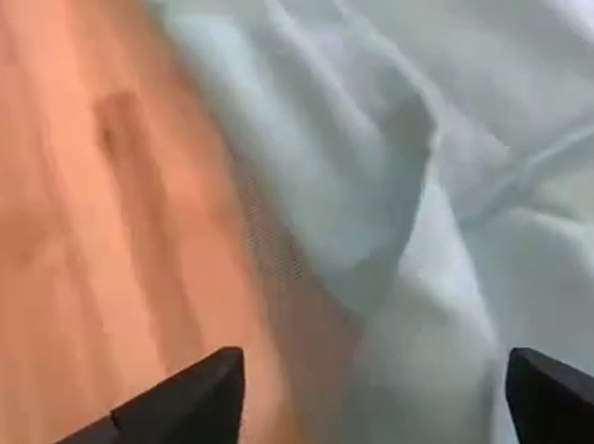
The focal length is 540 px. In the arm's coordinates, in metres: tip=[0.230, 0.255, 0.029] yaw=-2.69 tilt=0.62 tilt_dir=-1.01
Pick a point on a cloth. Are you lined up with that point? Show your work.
Cloth: at (554, 167)
Where the gripper would land, going straight down: (393, 392)
Offset right in the picture ≈ 0.051 m
Offset up in the picture ≈ 0.069 m
Picture right, in the arm's axes = (cos(yaw), sin(yaw)) = (cos(-2.69), sin(-2.69)) = (-0.900, -0.436)
Picture up, in the arm's axes = (-sin(yaw), cos(yaw)) = (0.436, -0.900)
Move = offset right × picture right + offset up × picture up = 0.051 × (-0.900, -0.436) + 0.069 × (0.436, -0.900) = (-0.016, -0.084) m
Target = tip + move = (0.230, 0.255) + (-0.016, -0.084) = (0.214, 0.171) m
Length of the move = √((-0.016)² + (-0.084)²) = 0.086 m
Lined up (within 0.02 m)? 0.086 ≥ 0.02, so no
